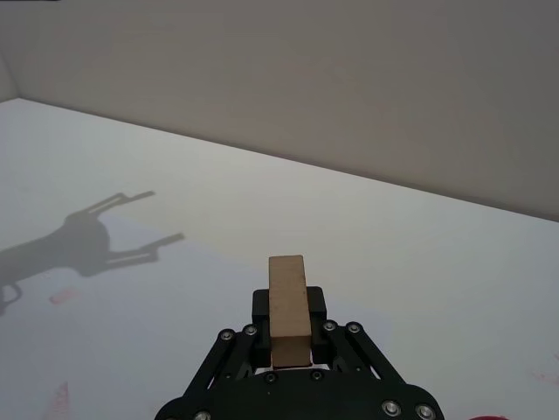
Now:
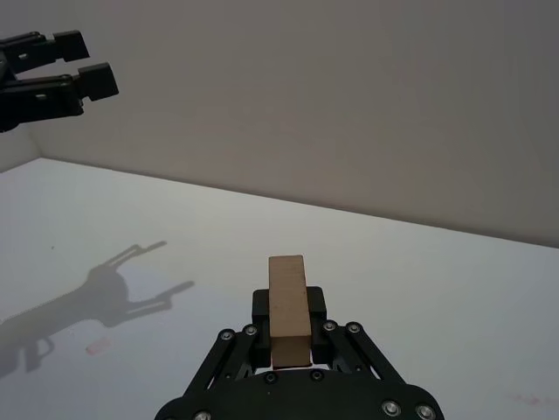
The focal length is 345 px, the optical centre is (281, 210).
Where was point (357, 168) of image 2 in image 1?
[366, 127]
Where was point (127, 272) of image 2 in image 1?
[108, 221]
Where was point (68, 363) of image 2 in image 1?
[37, 312]
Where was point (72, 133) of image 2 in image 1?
[54, 72]
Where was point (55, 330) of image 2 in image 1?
[24, 276]
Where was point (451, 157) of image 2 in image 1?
[470, 121]
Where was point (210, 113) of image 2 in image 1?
[208, 56]
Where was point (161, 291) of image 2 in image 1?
[145, 243]
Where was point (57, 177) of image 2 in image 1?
[35, 118]
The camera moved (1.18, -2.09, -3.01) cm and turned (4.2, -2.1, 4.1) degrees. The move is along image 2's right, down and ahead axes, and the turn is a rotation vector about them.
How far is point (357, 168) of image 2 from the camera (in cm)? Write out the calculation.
In image 1: (366, 127)
Lens distortion: small
Without the rotation = (366, 127) rotated by (-4.2, 2.1, -4.1) degrees = (373, 146)
Disparity in y = 146 − 168 = -22 px
Pixels from centre = 146 − 210 = -64 px
Depth = (focal length × move down − pixels from centre × move ahead) ÷ disparity = (345 × (-2.09) − (-64) × (-3.01)) ÷ (-22) = (-721.05 − 192.64) ÷ (-22) = -913.69 ÷ (-22) = 41.5 cm
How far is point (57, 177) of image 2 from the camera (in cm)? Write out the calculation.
In image 1: (35, 118)
Lens distortion: small
Without the rotation = (35, 118) rotated by (-4.2, 2.1, -4.1) degrees = (52, 163)
Disparity in y = 163 − 177 = -14 px
Pixels from centre = 163 − 210 = -47 px
Depth = (focal length × move down − pixels from centre × move ahead) ÷ disparity = (345 × (-2.09) − (-47) × (-3.01)) ÷ (-14) = (-721.05 − 141.47) ÷ (-14) = -862.52 ÷ (-14) = 61.6 cm
